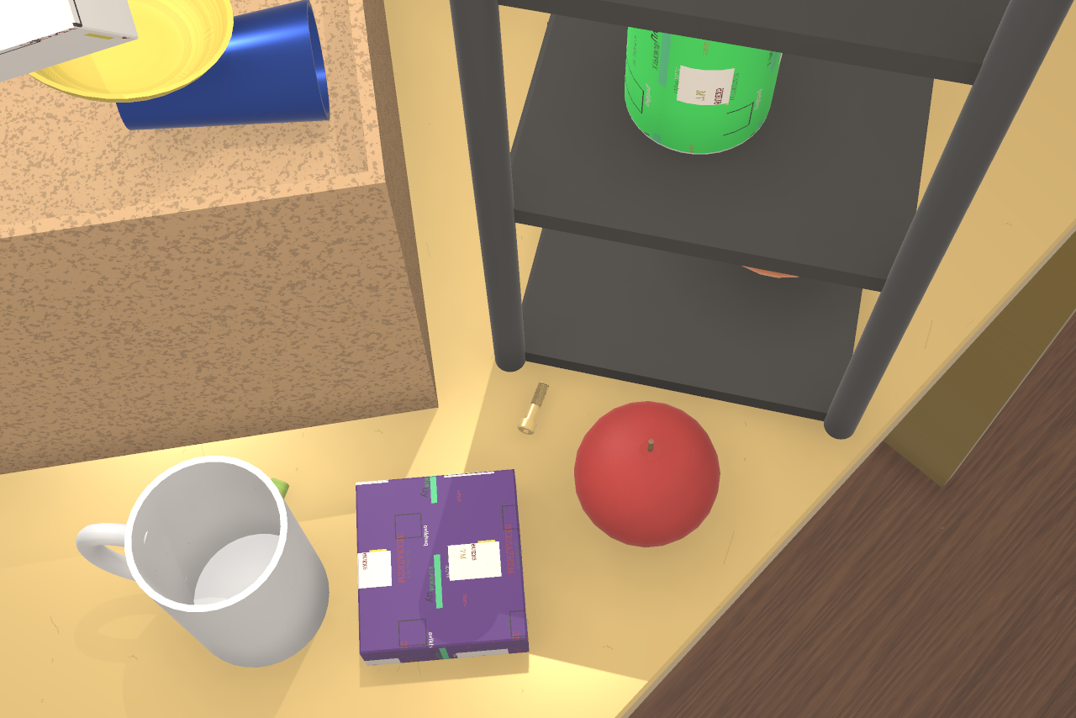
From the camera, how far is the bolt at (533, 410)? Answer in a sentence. Relative to the camera, the bolt at (533, 410) sits at a depth of 69.6 cm.
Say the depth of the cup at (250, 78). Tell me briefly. The camera depth at the cup at (250, 78) is 73.1 cm.
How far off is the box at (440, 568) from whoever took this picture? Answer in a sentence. In this image, the depth of the box at (440, 568) is roughly 64.0 cm.
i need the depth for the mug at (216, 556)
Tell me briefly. The mug at (216, 556) sits 67.0 cm from the camera.
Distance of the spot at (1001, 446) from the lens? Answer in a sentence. The camera sees the spot at (1001, 446) at a depth of 163.5 cm.
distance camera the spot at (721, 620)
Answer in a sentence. The distance from the camera to the spot at (721, 620) is 155.0 cm.
